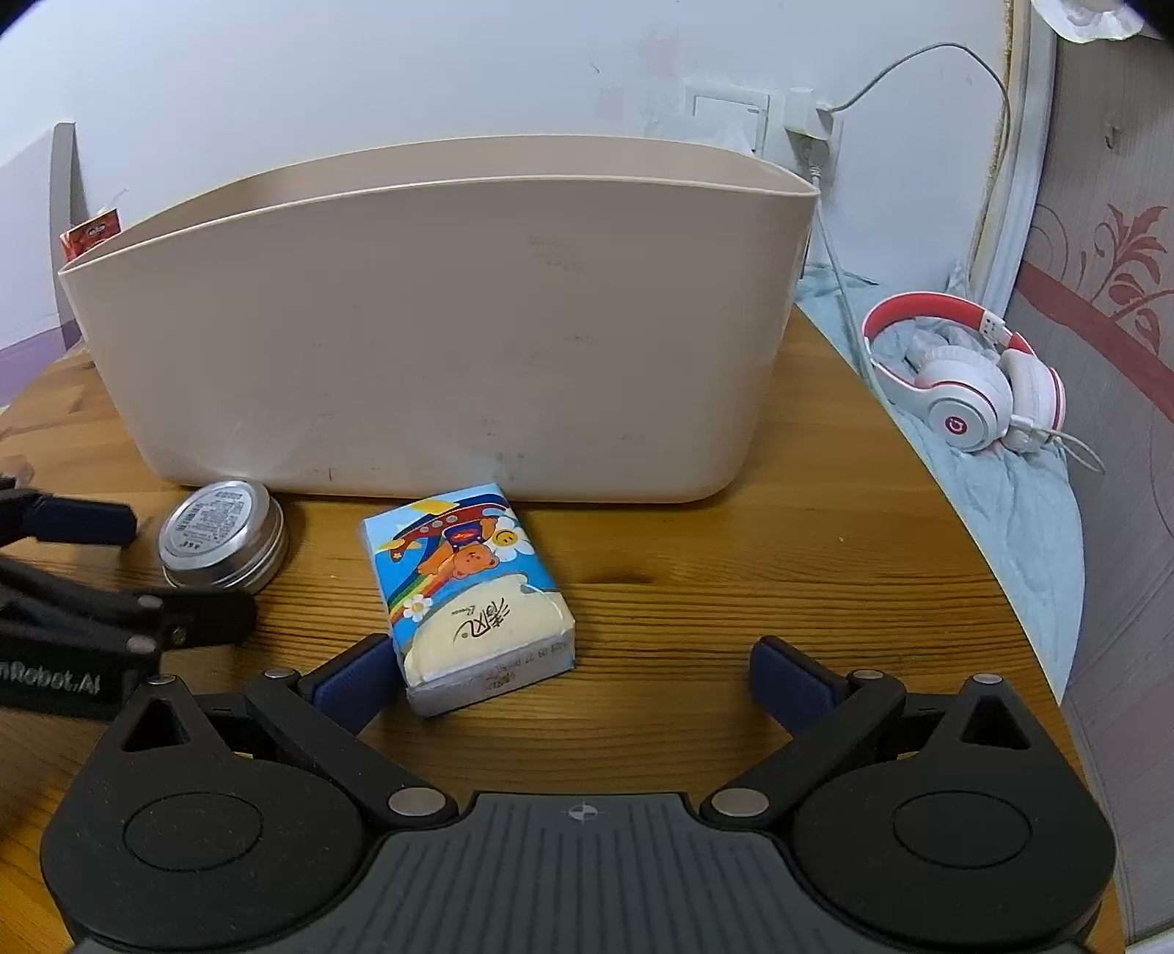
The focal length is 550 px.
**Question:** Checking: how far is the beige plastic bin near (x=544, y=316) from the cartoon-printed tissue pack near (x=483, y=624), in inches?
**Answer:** About 3.2 inches

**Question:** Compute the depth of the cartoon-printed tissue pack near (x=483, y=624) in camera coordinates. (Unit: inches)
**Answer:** About 5.5 inches

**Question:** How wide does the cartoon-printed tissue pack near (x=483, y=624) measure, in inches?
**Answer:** About 1.8 inches

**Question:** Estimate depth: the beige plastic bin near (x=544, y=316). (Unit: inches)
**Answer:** About 5.4 inches

